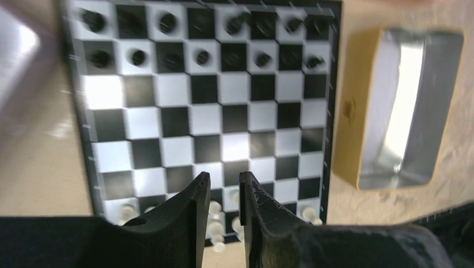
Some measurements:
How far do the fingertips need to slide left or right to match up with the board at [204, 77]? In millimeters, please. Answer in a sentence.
The horizontal offset in the image from the tool tip to the board at [204, 77] is 28mm left.
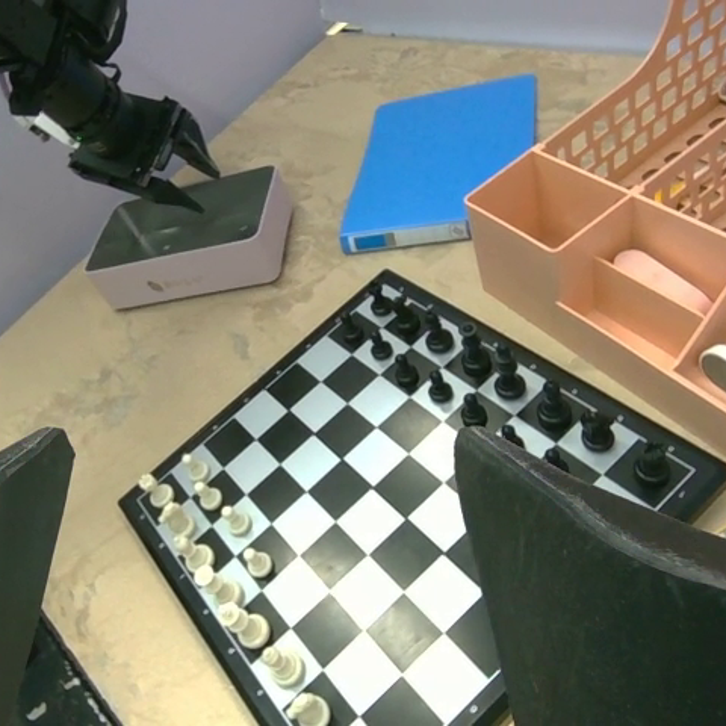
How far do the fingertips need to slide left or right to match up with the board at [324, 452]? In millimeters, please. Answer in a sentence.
The horizontal offset in the image from the tool tip to the board at [324, 452] is 40mm right.
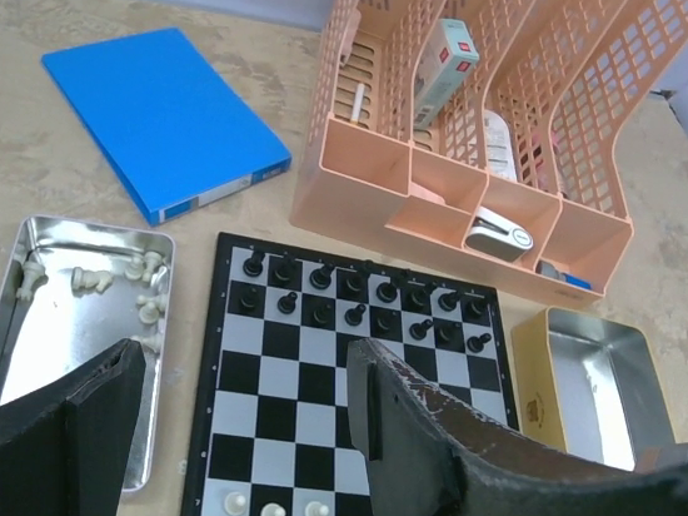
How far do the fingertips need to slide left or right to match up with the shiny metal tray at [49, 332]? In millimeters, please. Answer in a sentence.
The horizontal offset in the image from the tool tip to the shiny metal tray at [49, 332] is 167mm left.
